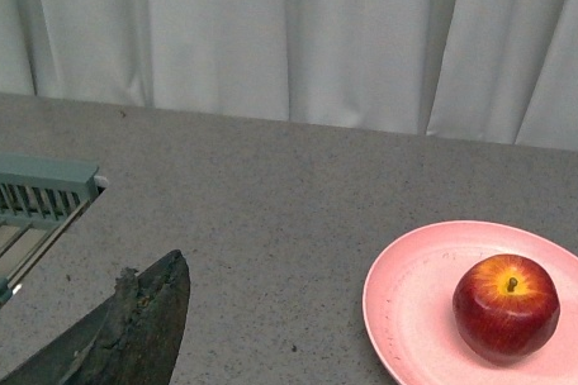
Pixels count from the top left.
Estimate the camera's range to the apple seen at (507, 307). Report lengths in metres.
0.374
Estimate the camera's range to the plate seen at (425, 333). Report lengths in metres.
0.429
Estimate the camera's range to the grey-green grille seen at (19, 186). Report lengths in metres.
0.619
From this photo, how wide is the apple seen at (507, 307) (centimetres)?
8.1
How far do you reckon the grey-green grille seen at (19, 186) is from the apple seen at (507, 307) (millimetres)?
584
